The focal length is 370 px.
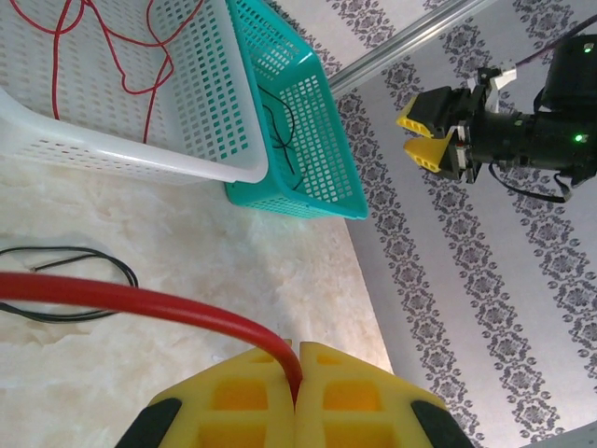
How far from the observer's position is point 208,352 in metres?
0.382

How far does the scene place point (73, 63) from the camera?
0.364 metres

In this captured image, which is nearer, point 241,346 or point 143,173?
point 143,173

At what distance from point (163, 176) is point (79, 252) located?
105 mm

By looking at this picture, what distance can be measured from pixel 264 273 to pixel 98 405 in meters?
0.262

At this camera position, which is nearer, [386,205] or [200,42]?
[200,42]

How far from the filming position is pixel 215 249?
1.461 feet

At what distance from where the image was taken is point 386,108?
826mm

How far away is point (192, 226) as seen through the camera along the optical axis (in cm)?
42.8

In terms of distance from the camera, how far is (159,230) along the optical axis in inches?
15.28

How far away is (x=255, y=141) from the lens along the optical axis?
0.407 m

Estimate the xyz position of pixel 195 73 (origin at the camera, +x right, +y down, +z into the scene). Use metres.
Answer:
(-0.119, -0.189, 0.449)

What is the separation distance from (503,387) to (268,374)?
76.8cm

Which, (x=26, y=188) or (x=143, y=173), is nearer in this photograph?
(x=26, y=188)

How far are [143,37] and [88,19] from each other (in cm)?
7.3

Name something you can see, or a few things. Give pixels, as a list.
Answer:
- red cable (140,297)

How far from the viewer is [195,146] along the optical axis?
0.434m

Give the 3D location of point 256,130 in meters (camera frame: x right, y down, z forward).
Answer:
(-0.041, -0.109, 0.412)
